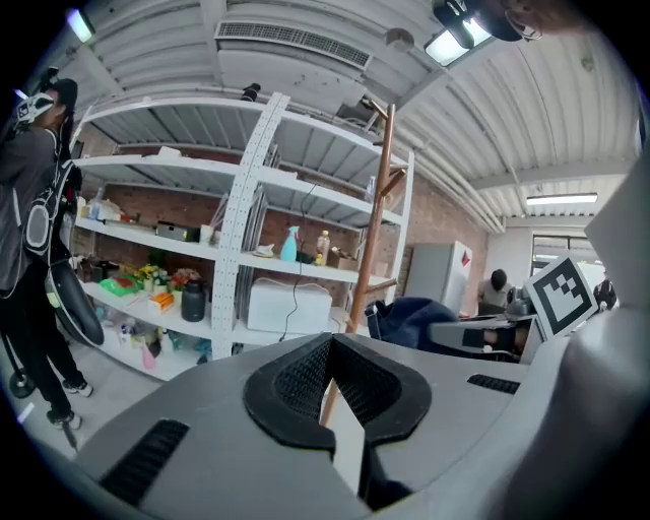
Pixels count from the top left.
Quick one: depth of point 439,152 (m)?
1.643m
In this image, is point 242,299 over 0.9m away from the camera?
yep
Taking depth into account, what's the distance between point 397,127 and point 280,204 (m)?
1.362m
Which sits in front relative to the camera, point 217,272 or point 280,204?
point 217,272
